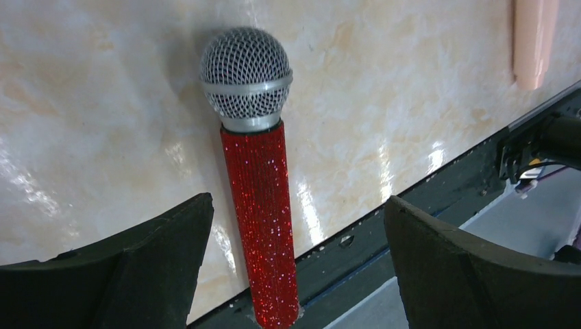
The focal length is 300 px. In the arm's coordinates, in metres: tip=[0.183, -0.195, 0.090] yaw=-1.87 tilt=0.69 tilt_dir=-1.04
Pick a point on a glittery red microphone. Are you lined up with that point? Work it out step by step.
Glittery red microphone: pixel (244, 68)
Going straight down, the gripper lands at: (264, 175)
Error right in the picture ≈ -0.012 m
Error up in the picture ≈ 0.064 m
Picture right, in the arm's axes = (cos(yaw), sin(yaw)) = (cos(-1.87), sin(-1.87)) = (-0.295, -0.956)
Picture up, in the arm's axes = (-sin(yaw), cos(yaw)) = (0.956, -0.295)
Move = error right × picture right + error up × picture up = -0.012 × (-0.295, -0.956) + 0.064 × (0.956, -0.295) = (0.065, -0.007) m
Target = tip + move = (0.183, -0.195) + (0.065, -0.007) = (0.248, -0.202) m
Length of the move = √(0.065² + (-0.007)²) = 0.065 m
Lined up (within 0.02 m)? 0.065 ≥ 0.02, so no
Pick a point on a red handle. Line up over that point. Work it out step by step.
Red handle: pixel (255, 151)
Going straight down, the gripper lands at: (264, 175)
Error right in the picture ≈ -0.005 m
Error up in the picture ≈ 0.017 m
Picture right, in the arm's axes = (cos(yaw), sin(yaw)) = (cos(-1.87), sin(-1.87)) = (-0.295, -0.956)
Picture up, in the arm's axes = (-sin(yaw), cos(yaw)) = (0.956, -0.295)
Move = error right × picture right + error up × picture up = -0.005 × (-0.295, -0.956) + 0.017 × (0.956, -0.295) = (0.018, 0.000) m
Target = tip + move = (0.183, -0.195) + (0.018, 0.000) = (0.201, -0.195) m
Length of the move = √(0.018² + 0.000²) = 0.018 m
Lined up before the move (within 0.02 m)? 0.018 < 0.02, so yes
